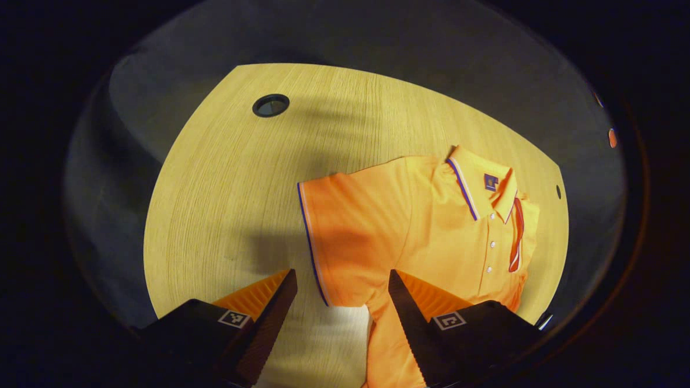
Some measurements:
* **the sleeve at (349,237) depth from viewpoint:** 19.4 cm
* **d(the wooden table at (226,191), the sleeve at (349,237)):** 15.5 cm
* **farther from viewpoint the spot at pixel (432,322) vs the wooden table at (226,191):** the wooden table at (226,191)
* **closer to camera (the spot at pixel (334,91) vs the spot at pixel (388,255)):** the spot at pixel (388,255)
* **real distance the spot at pixel (297,61) to the spot at pixel (334,91):** 12.7 cm
* **the spot at pixel (437,310) depth from viewpoint:** 8.0 cm
* **viewer distance to the spot at pixel (359,283):** 17.8 cm
* **the spot at pixel (297,61) distance from viewpoint:** 26.2 cm
